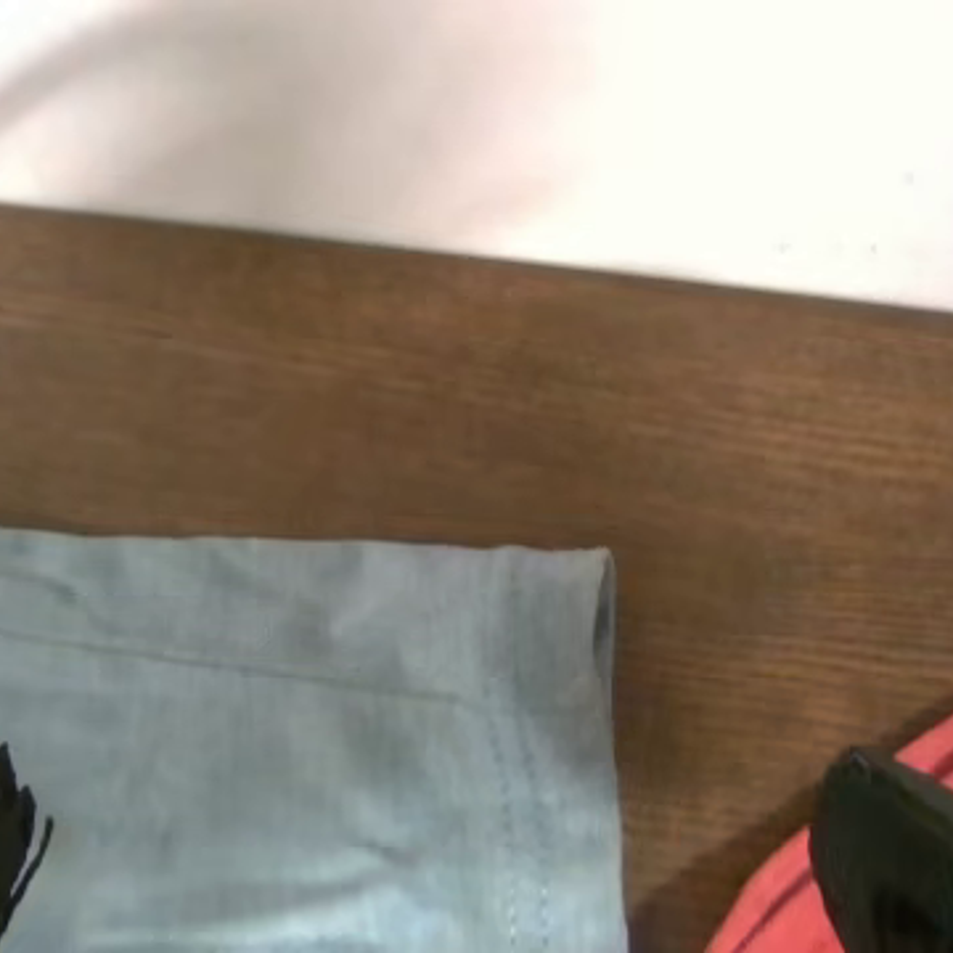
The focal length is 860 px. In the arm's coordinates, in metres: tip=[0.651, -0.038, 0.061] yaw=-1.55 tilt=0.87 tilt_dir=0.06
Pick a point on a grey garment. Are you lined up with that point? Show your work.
Grey garment: at (300, 716)
Going straight down, the gripper lands at: (439, 823)
Offset right in the picture ≈ -0.027 m
Offset up in the picture ≈ 0.020 m
Picture right, in the arm's axes = (cos(yaw), sin(yaw)) = (cos(-1.55), sin(-1.55)) = (0.021, -1.000)
Picture up, in the arm's axes = (-sin(yaw), cos(yaw)) = (1.000, 0.021)
Move = offset right × picture right + offset up × picture up = -0.027 × (0.021, -1.000) + 0.020 × (1.000, 0.021) = (0.019, 0.027) m
New position = tip + move = (0.651, -0.038) + (0.019, 0.027) = (0.670, -0.011) m
Length of the move = √(0.019² + 0.027²) = 0.033 m
Lined up (within 0.02 m)? 0.033 ≥ 0.02, so no
